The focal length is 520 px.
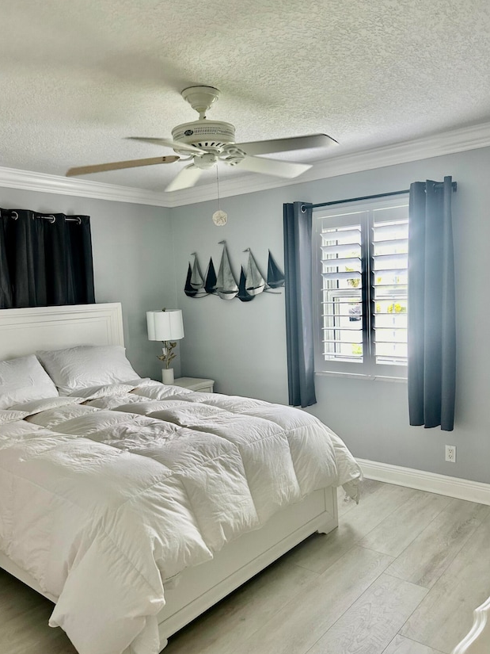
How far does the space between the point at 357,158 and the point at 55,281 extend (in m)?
2.57

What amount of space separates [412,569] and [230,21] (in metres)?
2.69

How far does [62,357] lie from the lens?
3964 millimetres

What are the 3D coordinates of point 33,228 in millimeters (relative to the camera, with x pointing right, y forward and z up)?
(-1663, 4131, 772)

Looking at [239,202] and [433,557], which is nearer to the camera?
[433,557]

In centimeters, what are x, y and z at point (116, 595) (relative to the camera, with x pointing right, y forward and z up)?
(-47, 190, -98)

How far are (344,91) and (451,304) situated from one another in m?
1.56

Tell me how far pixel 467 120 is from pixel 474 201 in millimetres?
513

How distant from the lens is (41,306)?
4.20 meters

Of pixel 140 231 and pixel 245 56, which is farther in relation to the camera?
pixel 140 231

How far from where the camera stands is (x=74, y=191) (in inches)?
176

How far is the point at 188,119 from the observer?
3020 mm

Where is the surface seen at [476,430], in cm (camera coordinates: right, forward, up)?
(158, 356, -70)

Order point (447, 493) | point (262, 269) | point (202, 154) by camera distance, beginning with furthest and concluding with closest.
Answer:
point (262, 269) → point (447, 493) → point (202, 154)

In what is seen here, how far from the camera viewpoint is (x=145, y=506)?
6.87ft

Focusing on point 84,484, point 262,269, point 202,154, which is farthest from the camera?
point 262,269

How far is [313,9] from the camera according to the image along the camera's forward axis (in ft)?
6.18

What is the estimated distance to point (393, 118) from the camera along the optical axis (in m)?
3.17

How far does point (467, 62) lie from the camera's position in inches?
94.0

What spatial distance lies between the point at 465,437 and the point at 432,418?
0.26m

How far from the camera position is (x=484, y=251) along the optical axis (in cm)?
344

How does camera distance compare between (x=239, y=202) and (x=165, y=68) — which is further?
(x=239, y=202)

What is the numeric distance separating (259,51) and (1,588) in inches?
113
